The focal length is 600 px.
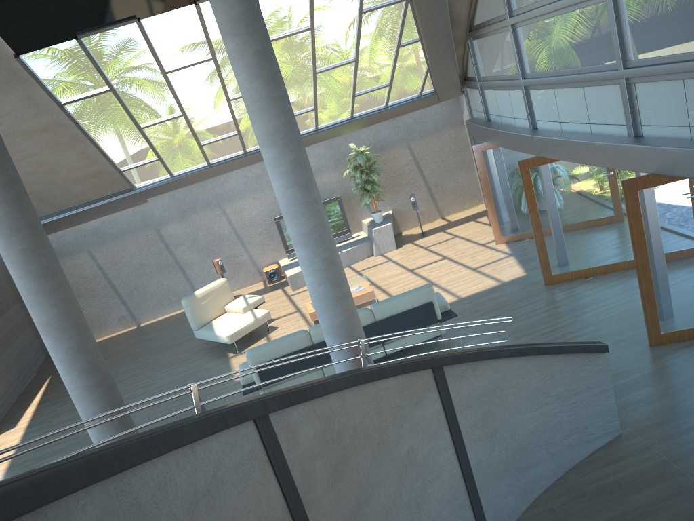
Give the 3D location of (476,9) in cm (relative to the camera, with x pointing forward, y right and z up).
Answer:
(1009, 218, 420)

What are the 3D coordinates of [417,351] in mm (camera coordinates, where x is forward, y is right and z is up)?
(8416, 992, -1276)

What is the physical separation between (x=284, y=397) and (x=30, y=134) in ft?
26.6

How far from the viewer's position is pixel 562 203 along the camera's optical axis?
875 cm

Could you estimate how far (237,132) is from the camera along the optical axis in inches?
441

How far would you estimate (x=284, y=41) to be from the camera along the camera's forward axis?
9.08 m

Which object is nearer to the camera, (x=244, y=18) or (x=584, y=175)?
(x=244, y=18)

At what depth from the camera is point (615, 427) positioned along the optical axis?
5585 mm

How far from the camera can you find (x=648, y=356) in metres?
6.66

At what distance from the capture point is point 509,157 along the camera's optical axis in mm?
10969

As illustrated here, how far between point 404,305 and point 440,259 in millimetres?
4010

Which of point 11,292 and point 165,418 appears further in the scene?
point 11,292

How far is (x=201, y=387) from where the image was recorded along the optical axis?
4236mm

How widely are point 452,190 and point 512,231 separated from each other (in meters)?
3.29

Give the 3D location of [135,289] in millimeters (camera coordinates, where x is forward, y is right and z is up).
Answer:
(13566, -4780, -650)

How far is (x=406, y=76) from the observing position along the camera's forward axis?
38.0ft

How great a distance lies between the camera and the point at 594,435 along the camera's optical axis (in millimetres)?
5480

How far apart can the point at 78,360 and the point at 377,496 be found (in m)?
3.02

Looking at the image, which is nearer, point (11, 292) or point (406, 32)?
point (406, 32)

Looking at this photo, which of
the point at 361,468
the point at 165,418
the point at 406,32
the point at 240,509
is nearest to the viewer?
the point at 240,509

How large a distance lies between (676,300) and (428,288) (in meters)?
2.91

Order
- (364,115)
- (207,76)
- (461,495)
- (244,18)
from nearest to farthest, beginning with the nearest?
1. (461,495)
2. (244,18)
3. (207,76)
4. (364,115)

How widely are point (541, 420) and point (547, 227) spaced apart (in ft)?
14.5
